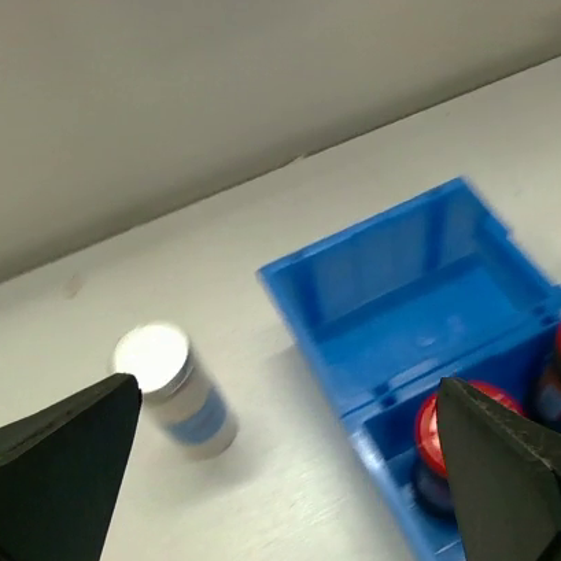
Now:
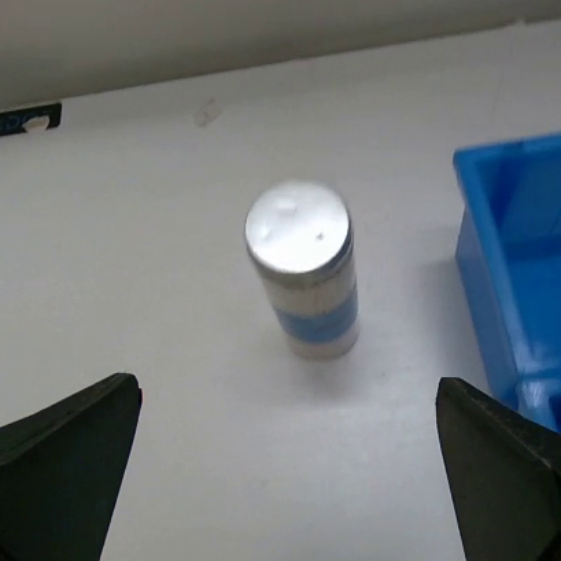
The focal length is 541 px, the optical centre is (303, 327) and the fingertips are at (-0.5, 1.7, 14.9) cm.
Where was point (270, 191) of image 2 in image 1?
[123, 338]
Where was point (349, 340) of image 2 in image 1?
[229, 432]
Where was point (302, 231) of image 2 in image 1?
[152, 359]
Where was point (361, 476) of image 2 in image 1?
[269, 540]
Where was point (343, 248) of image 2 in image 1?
[187, 363]
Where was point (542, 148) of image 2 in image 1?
[315, 252]
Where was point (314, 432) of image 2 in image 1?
[222, 516]
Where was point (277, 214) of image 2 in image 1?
[132, 353]
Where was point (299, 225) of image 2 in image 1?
[149, 356]
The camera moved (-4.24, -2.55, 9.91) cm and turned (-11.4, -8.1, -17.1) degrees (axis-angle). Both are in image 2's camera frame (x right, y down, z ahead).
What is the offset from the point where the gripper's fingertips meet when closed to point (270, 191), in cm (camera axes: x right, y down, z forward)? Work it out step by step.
In image 1: (123, 338)
Lens distortion: small
Corrected for the turn = (123, 338) rotated by (11.4, 8.1, 17.1) degrees = (221, 190)
Parallax in x = 221 - 270 = -49 px
Pixels from centre = 221 - 303 = -82 px
Depth = (focal length · move right - pixels from centre · move ahead) / parallax = (541 · (-4.24) - (-82) · 9.91) / (-49) = (-2293.84 - (-812.62)) / (-49) = -1481.22 / (-49) = 30.2 cm
Right of the camera = (x - centre x) · depth / focal length = (270 - 303) · 30.2 / 541 = -1.8 cm
Down from the camera = (y - centre y) · depth / focal length = (191 - 327) · 30.2 / 541 = -7.6 cm
Offset = (right, down, depth) - fingertips = (-1.8, -7.6, 30.2) - (-0.5, 1.7, 14.9) = (-1.3, -9.3, 15.3) cm
Between the fingers? no
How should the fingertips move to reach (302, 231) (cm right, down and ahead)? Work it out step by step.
In image 1: (152, 359)
Lens distortion: small
Corrected for the turn = (152, 359) rotated by (11.4, 8.1, 17.1) degrees = (243, 219)
Parallax in x = 243 - 302 = -59 px
Pixels from centre = 243 - 303 = -60 px
Depth = (focal length · move right - pixels from centre · move ahead) / parallax = (541 · (-4.24) - (-60) · 9.91) / (-59) = (-2293.84 - (-594.6)) / (-59) = -1699.24 / (-59) = 28.8 cm
Right of the camera = (x - centre x) · depth / focal length = (302 - 303) · 28.8 / 541 = -0.1 cm
Down from the camera = (y - centre y) · depth / focal length = (231 - 327) · 28.8 / 541 = -5.1 cm
Offset = (right, down, depth) - fingertips = (-0.1, -5.1, 28.8) - (-0.5, 1.7, 14.9) = (0.4, -6.8, 13.9) cm
Between the fingers? no
